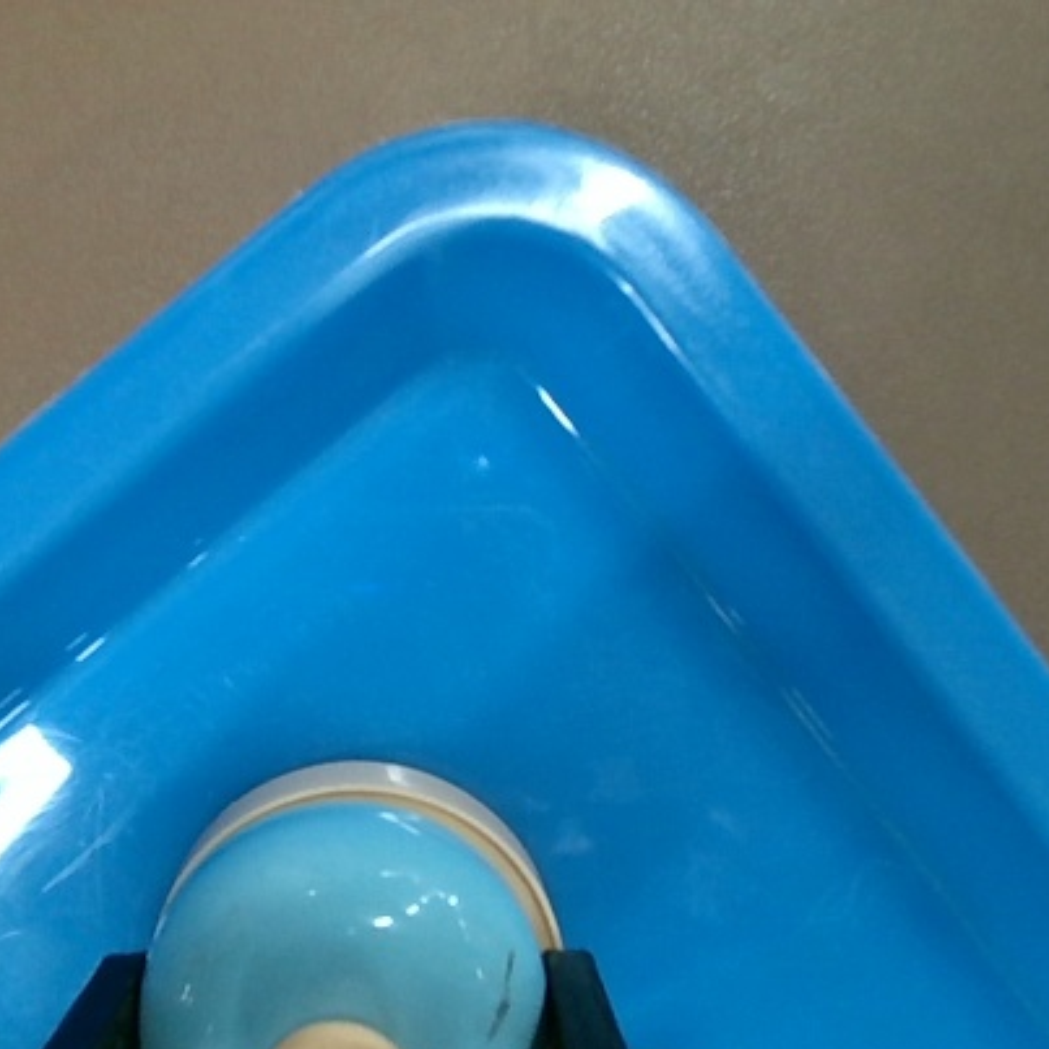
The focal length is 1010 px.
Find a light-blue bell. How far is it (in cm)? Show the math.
Position in the image: (344, 1003)
Endpoints: (147, 971), (545, 1015)
Size in pixels = sqrt((545 - 147)^2 + (1015 - 971)^2) = 400 px
Actual size ≈ 5.5 cm
Distance = focal length * actual size / size in pixels = 1010 * 5.5 / 400 = 13.9 cm
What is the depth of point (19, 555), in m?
0.129
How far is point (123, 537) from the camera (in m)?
0.139
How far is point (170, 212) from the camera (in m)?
0.158
